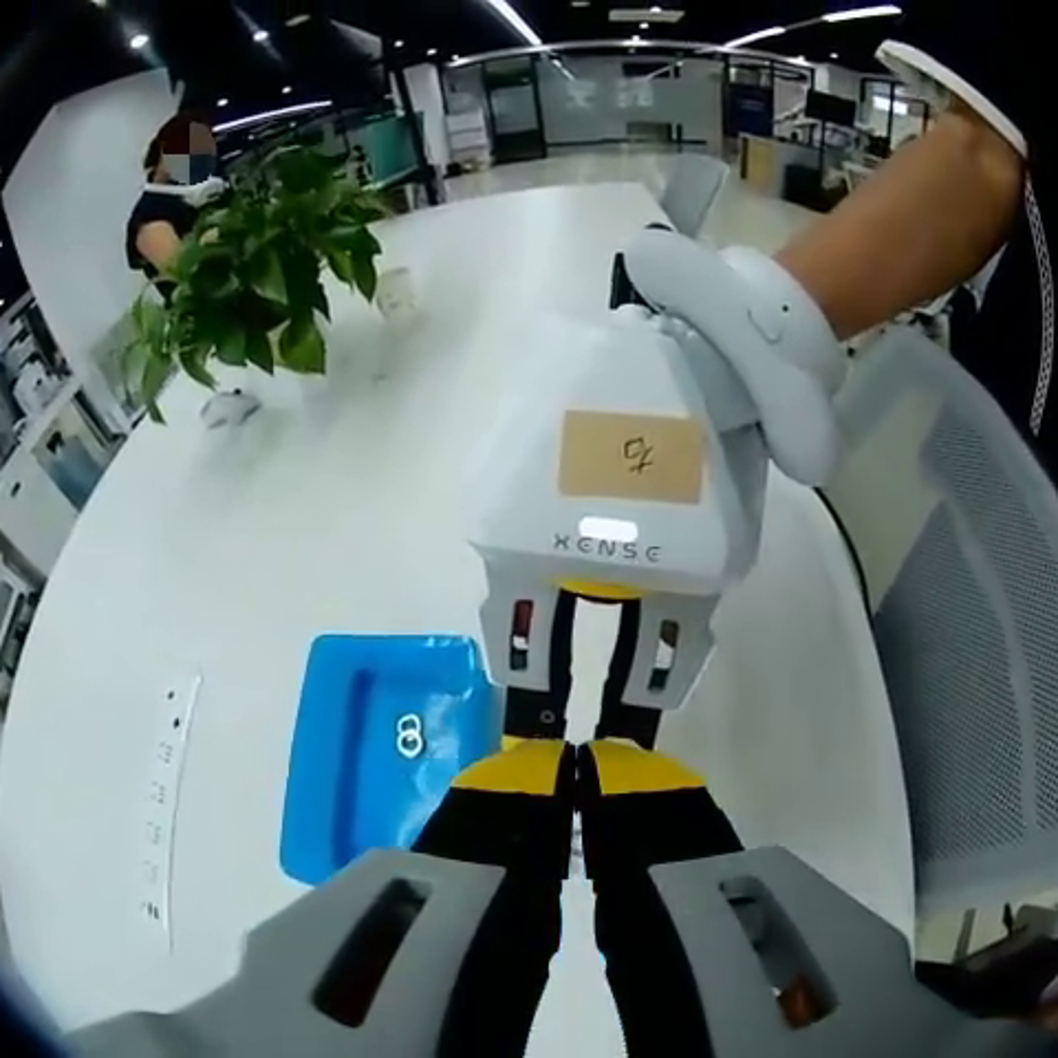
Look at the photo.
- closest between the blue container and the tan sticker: The tan sticker.
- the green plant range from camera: 0.37 m.
